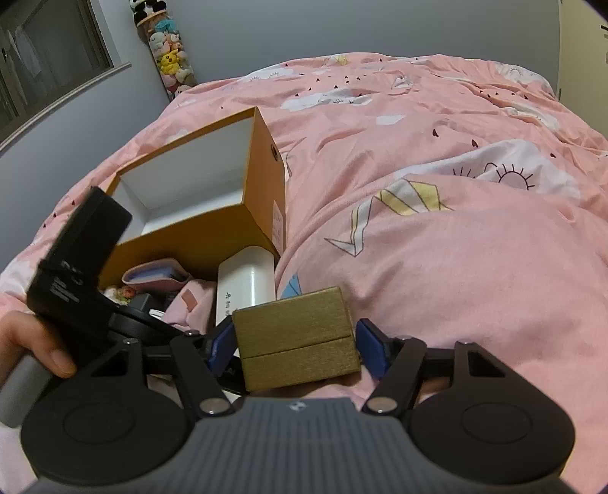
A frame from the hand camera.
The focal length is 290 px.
Which has the larger depth value, the pink bedspread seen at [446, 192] or the storage box seen at [296, 340]?

the pink bedspread

How wide is the storage box seen at [296, 340], for grasping purposes?

51 mm

